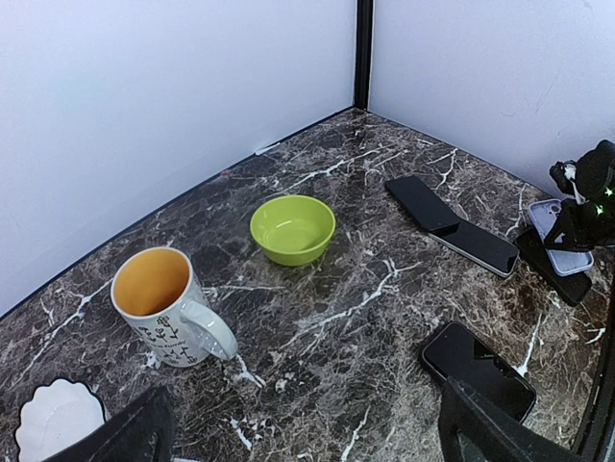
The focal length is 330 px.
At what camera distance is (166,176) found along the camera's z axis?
0.564 meters

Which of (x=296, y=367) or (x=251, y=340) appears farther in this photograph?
(x=251, y=340)

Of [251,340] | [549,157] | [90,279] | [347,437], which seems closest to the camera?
[347,437]

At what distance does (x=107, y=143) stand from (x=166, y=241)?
0.186 m

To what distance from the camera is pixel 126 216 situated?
21.05 inches

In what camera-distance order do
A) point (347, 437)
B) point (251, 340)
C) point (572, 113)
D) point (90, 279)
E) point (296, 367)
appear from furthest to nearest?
point (572, 113) > point (90, 279) > point (251, 340) > point (296, 367) > point (347, 437)

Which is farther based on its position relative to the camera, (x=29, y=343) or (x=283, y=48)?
(x=283, y=48)

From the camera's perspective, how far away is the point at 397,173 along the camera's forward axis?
59.8cm

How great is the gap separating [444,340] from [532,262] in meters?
0.221

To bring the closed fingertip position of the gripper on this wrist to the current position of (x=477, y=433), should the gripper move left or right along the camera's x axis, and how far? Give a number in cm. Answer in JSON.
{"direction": "right", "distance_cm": 4.4}

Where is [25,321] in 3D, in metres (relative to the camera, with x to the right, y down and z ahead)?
(-0.433, 0.140, 0.382)

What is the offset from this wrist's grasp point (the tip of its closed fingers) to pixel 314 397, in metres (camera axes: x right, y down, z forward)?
(0.013, 0.120, 0.229)

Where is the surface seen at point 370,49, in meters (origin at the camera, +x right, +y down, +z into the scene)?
(0.186, -0.481, 0.763)

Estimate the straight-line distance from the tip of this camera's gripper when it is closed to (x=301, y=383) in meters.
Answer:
0.266

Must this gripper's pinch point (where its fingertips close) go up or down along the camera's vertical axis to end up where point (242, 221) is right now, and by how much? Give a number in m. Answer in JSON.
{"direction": "up", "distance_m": 0.072}

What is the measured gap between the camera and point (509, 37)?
0.494m

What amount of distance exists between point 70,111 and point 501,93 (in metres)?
0.809

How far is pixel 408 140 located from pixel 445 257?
34.5cm

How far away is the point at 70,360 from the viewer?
34.5cm

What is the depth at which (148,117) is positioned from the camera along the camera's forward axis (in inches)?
19.00

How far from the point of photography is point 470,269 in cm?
42.9

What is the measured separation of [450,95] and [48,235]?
871 millimetres

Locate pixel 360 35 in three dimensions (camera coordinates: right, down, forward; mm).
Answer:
(157, -506, 733)

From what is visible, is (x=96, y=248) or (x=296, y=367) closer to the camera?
(x=296, y=367)

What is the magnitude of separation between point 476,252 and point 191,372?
0.421m

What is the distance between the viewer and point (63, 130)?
0.385 meters

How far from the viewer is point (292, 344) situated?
0.370 meters
